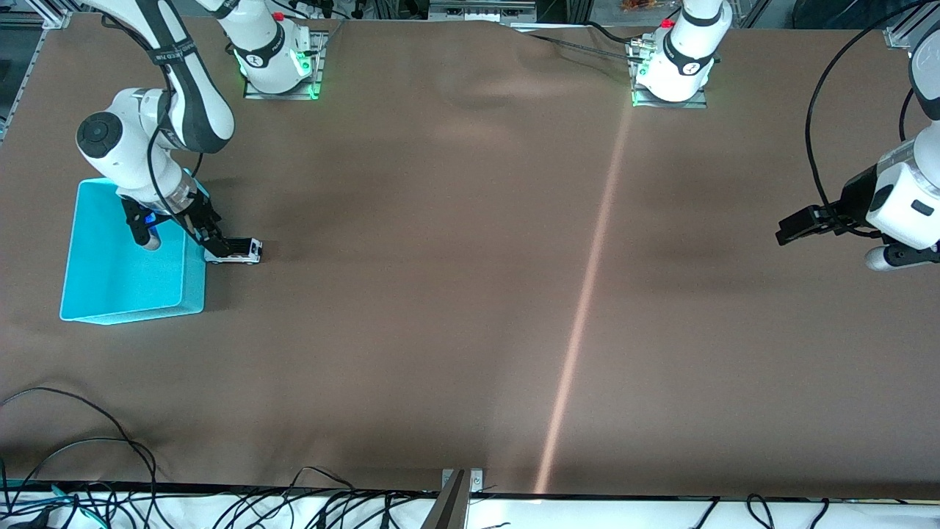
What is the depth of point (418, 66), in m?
1.26
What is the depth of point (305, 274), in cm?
110.0
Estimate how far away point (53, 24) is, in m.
1.34
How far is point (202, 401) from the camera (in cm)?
100.8
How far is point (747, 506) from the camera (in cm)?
95.3
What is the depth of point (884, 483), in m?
0.96
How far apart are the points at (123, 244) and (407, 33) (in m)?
0.89
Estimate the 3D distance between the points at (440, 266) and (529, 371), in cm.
30.7
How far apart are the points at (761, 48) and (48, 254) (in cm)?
187.4
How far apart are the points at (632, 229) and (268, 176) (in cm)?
89.3
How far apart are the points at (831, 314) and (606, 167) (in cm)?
59.9
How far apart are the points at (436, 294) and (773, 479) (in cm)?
78.7
